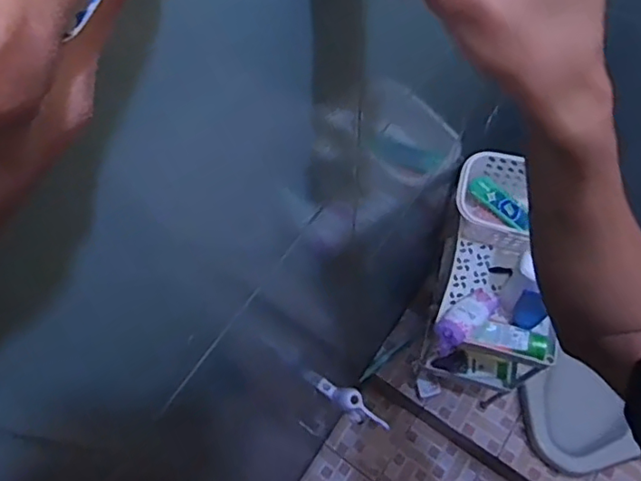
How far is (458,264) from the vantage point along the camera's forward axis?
1.074m

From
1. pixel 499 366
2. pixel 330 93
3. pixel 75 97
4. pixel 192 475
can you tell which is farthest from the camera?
pixel 192 475

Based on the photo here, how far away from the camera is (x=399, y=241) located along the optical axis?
4.410ft

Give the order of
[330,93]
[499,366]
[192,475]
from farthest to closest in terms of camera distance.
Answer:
[192,475], [499,366], [330,93]

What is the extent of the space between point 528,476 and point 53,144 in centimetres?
152.2

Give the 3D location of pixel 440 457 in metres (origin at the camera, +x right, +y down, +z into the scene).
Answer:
(0.324, 0.586, 1.564)

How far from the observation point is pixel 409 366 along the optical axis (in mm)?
1551

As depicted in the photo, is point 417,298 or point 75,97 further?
point 417,298

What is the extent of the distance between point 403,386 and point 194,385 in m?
0.557

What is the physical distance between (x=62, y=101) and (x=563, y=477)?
1.505 metres

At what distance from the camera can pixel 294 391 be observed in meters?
1.578

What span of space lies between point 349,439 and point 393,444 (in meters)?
0.119

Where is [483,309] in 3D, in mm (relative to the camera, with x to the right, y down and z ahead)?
(286, 120, 999)

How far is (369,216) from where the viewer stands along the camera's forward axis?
1.081 m

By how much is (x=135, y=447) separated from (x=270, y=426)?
37.4cm

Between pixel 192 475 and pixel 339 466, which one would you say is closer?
pixel 192 475

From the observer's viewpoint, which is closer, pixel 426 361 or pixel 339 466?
pixel 426 361

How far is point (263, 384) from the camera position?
1.549m

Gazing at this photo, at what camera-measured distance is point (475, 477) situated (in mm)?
1540

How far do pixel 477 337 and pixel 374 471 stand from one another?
0.752m

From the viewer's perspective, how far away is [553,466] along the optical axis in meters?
1.372

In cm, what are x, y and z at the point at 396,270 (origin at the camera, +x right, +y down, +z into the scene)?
(19.9, 7.8, 149.4)

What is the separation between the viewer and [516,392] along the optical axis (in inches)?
56.87
